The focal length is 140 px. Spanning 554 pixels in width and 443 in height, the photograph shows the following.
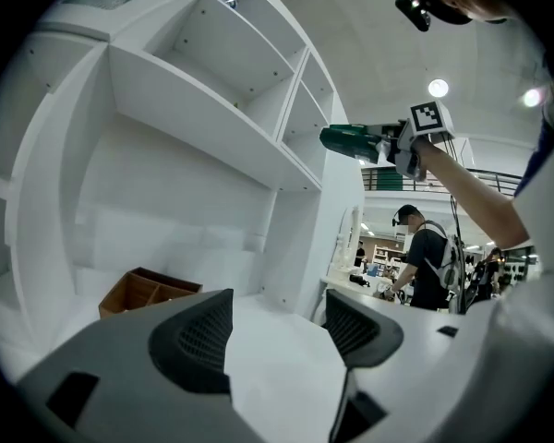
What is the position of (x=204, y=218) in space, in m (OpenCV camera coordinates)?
(-0.255, -0.012, 0.458)

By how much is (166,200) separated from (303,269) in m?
0.525

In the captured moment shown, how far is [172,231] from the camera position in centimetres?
38.0

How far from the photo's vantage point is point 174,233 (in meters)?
0.385

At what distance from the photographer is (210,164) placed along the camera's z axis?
1.469ft

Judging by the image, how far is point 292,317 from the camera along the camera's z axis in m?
0.457

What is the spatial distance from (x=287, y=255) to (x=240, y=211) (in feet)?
0.876

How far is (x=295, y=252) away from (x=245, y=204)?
0.291m

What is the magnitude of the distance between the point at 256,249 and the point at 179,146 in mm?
516

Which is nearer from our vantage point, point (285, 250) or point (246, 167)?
point (246, 167)

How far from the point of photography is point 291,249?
566mm

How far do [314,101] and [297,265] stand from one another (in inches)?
25.71

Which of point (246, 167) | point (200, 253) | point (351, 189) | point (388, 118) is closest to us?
point (200, 253)

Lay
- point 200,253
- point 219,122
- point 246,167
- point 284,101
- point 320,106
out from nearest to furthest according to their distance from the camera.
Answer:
point 219,122 → point 284,101 → point 200,253 → point 246,167 → point 320,106

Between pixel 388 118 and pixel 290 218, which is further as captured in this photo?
pixel 388 118

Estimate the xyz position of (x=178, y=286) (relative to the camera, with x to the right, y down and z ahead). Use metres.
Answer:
(-0.262, 0.172, 0.305)

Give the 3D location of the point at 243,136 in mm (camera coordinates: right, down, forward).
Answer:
(-81, -206, 301)

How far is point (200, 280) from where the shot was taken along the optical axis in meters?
0.422

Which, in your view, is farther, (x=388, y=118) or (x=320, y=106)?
(x=388, y=118)

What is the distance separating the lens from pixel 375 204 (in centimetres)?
333.4

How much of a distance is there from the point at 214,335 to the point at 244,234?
53.7 centimetres

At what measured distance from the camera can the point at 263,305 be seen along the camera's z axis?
509mm

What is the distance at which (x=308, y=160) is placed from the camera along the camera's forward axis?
0.584 metres
